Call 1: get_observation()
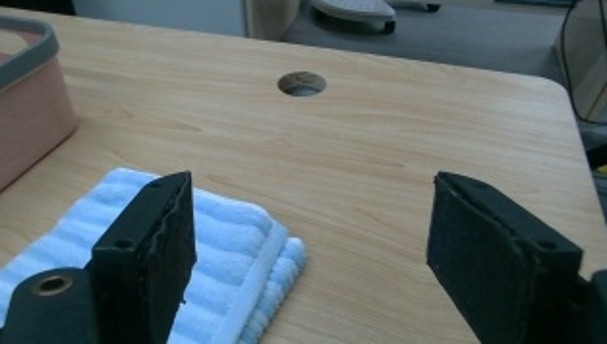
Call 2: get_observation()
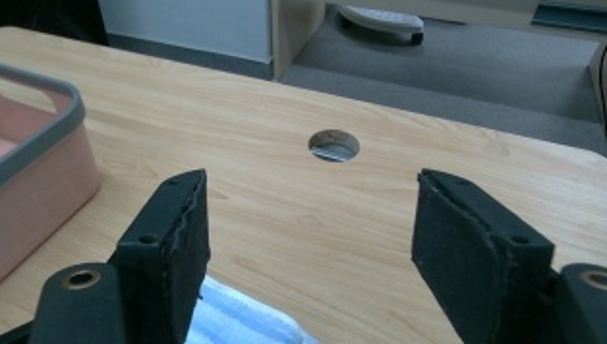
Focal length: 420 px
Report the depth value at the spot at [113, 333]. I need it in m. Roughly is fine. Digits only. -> 0.05
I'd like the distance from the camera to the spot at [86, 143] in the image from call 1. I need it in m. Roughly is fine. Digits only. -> 0.35
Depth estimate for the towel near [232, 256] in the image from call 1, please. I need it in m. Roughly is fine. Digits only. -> 0.24
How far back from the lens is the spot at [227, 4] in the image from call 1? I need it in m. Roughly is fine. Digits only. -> 1.47
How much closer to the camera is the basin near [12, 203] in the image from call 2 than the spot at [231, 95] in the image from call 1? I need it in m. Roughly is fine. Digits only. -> 0.14
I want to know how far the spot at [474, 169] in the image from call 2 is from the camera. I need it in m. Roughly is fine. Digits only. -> 0.39
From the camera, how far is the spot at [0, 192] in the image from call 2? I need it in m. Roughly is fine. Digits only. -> 0.26
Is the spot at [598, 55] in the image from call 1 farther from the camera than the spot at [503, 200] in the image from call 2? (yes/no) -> yes
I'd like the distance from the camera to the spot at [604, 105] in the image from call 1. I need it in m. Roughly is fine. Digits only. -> 1.45
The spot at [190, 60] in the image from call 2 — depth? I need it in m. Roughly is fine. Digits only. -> 1.66
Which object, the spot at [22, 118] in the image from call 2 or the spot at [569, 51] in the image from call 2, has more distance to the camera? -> spot at [569, 51] in the image from call 2
